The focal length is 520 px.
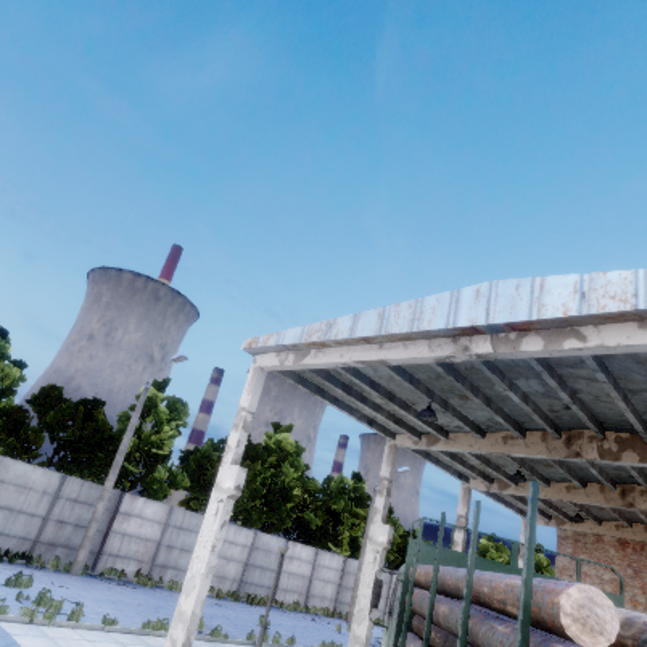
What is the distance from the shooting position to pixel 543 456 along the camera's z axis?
15394mm

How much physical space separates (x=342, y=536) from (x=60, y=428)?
24543 millimetres

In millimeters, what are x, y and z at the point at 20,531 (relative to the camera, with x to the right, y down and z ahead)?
(-12683, 8741, 20768)

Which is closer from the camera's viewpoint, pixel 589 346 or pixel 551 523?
pixel 589 346

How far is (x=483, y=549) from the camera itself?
59291 mm

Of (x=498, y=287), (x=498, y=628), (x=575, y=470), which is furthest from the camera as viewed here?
(x=575, y=470)

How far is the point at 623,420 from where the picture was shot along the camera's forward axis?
13.8 m

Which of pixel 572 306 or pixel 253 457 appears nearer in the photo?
pixel 572 306

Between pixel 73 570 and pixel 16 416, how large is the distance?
7.38 m

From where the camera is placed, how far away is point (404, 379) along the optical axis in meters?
13.5

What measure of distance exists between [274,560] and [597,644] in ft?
102

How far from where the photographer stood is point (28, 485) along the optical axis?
69.3 ft

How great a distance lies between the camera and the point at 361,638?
52.9 feet

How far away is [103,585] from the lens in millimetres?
21132

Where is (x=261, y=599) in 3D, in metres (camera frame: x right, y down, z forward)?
(-3.56, 15.66, 28.86)

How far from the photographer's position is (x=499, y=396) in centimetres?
1408

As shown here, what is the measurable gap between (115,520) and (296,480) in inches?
603

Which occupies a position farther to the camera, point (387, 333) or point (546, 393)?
point (546, 393)

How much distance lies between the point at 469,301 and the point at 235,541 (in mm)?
23941

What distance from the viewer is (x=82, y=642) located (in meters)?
12.4

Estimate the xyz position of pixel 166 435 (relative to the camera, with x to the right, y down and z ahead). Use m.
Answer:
(-9.03, 6.47, 28.98)

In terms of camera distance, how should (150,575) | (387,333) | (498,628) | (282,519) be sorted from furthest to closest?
(282,519) > (150,575) > (387,333) > (498,628)

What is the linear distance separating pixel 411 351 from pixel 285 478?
93.4 ft
